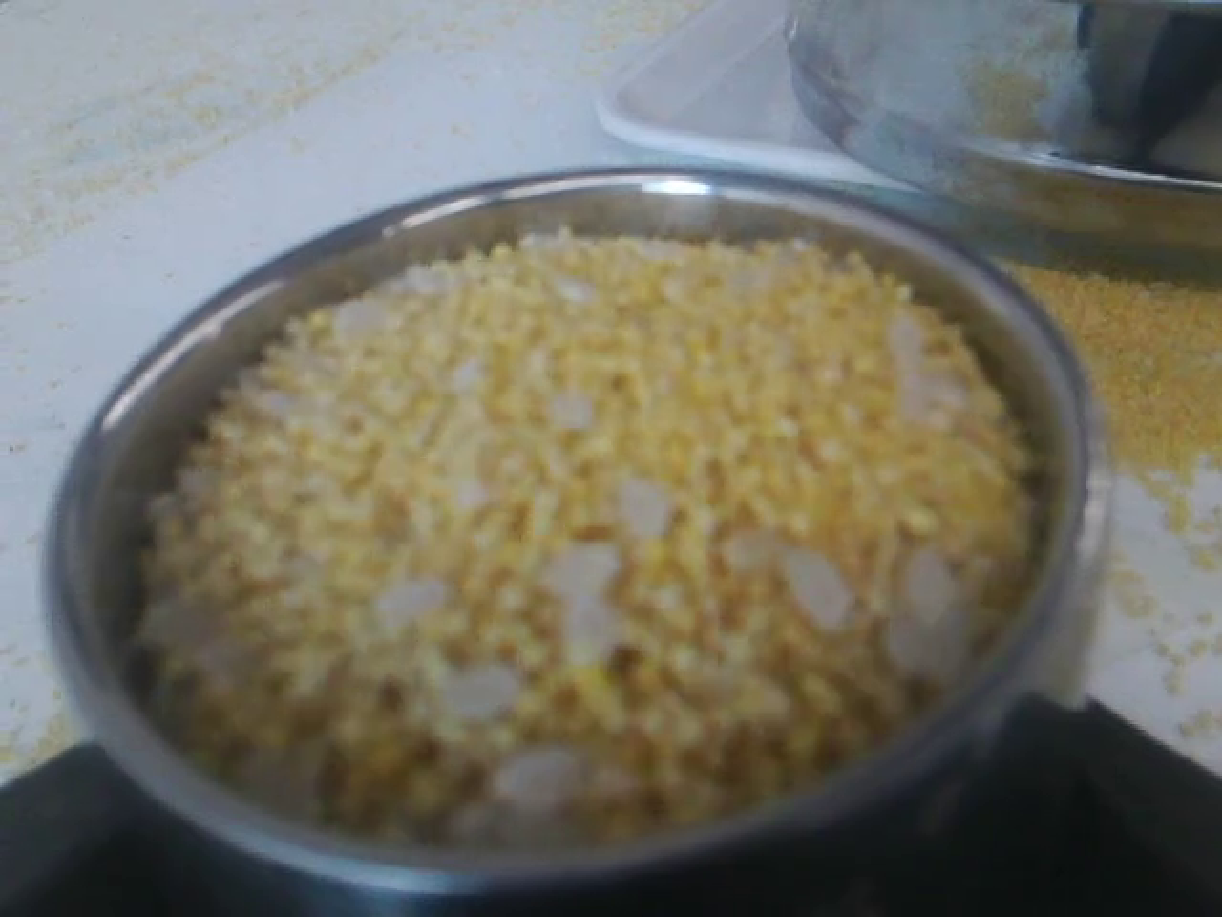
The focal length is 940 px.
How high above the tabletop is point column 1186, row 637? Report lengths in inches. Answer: Relative to the tabletop, the height of point column 1186, row 637 is 0.0 inches.
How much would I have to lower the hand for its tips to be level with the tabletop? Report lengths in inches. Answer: To bring its tips level with the tabletop, the hand must descend 0.7 inches.
